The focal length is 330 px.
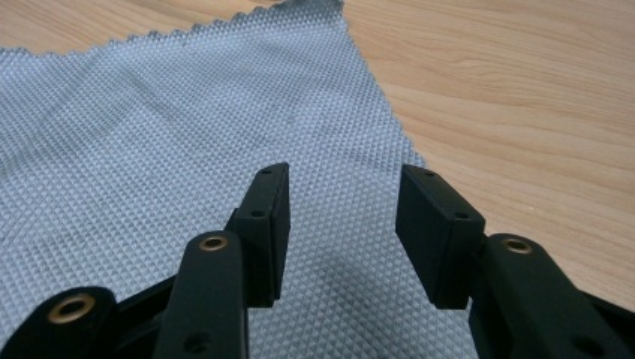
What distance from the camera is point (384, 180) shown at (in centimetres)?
15.3

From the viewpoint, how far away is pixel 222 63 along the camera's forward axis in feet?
0.65

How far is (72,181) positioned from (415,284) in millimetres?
161

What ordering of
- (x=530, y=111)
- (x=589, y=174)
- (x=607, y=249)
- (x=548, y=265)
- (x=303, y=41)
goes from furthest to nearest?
(x=303, y=41) → (x=530, y=111) → (x=589, y=174) → (x=607, y=249) → (x=548, y=265)

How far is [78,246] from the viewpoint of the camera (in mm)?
138

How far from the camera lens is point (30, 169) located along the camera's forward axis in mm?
158

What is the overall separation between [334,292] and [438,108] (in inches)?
4.53

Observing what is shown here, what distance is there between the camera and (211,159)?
6.37 inches

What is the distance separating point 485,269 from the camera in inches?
2.53

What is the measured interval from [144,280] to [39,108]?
0.426 ft

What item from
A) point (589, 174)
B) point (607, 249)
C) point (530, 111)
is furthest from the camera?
point (530, 111)

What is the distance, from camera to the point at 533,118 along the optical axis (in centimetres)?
17.4

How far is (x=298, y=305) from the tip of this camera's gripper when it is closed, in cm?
4.6

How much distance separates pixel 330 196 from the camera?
0.15m

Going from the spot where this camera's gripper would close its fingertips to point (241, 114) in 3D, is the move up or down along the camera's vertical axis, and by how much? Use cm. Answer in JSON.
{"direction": "up", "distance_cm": 4.2}

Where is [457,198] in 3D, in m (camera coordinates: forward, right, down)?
(0.080, 0.035, 0.005)

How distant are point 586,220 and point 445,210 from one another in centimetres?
11.1

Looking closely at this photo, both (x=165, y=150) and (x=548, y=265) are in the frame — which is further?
(x=165, y=150)

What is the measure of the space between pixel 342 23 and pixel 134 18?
149mm

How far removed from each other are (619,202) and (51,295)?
9.59 inches

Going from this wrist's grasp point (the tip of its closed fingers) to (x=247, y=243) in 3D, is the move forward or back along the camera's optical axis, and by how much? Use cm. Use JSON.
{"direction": "back", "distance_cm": 3.8}

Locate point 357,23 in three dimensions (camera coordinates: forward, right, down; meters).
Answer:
(0.225, 0.028, -0.108)

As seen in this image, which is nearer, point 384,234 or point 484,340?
point 484,340

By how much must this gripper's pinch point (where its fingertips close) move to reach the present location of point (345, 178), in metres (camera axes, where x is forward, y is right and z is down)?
(0.042, 0.004, -0.007)

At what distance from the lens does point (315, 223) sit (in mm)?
141

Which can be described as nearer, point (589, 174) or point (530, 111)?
point (589, 174)

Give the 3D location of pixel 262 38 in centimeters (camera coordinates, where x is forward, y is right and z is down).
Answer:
(21.2, -3.5, -9.2)
